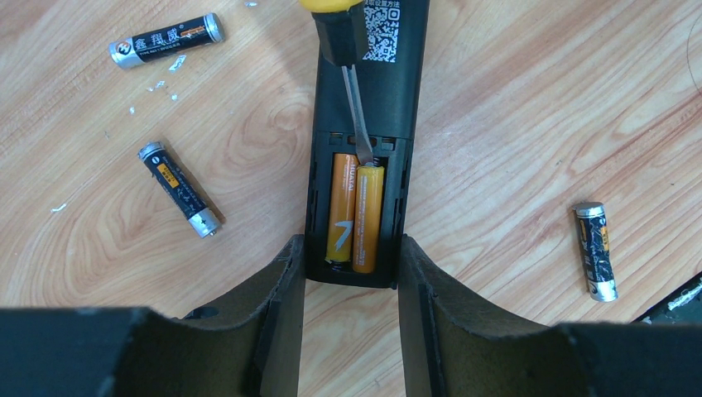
**Work out how far the spot at (340, 302) is from the camera's viewpoint. Give it in m. Roughly is fine.**
about 0.16 m

**What's the depth to the spot at (595, 301) (m)? Roughly is fine.**
about 0.16 m

**I need to know if the spot at (209, 233) is closer than 0.09 m to the camera. Answer yes or no.**
no

**Does the spot at (212, 241) sit beyond the 0.3 m mark from the camera? Answer yes or no.**
no

**Are the camera and the spot at (427, 251) separated by more than 0.3 m? Answer yes or no.**
no

